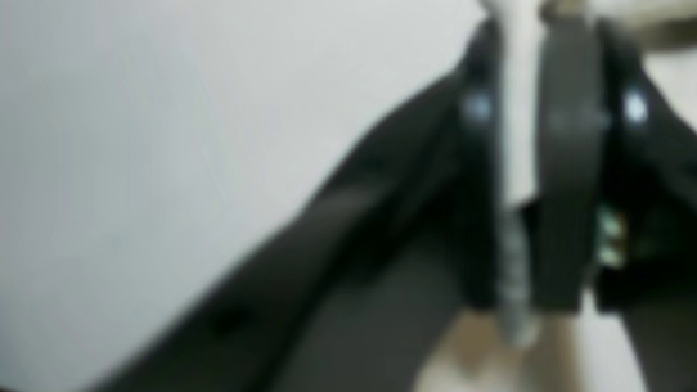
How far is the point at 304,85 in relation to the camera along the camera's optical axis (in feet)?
0.491

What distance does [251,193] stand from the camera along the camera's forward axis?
0.158 meters

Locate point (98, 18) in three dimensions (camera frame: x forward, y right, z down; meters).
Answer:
(0.159, -0.050, -0.037)

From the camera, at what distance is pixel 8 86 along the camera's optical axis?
167mm

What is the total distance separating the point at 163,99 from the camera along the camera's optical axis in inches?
6.25

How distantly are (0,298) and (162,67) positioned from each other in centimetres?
6.3

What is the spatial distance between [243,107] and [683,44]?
91mm

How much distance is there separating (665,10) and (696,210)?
0.061 m

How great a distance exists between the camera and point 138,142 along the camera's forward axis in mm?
162

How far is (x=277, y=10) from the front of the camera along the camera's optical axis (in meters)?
0.148

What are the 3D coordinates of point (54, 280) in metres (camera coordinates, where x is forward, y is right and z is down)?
(0.174, -0.060, 0.017)

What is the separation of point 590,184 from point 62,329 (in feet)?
0.420

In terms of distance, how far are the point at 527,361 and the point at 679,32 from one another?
0.076 m

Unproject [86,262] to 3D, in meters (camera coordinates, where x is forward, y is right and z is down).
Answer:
(0.171, -0.053, 0.013)

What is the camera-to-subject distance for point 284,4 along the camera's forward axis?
148 millimetres

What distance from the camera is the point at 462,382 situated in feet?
0.510

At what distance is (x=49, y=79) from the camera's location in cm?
16.4
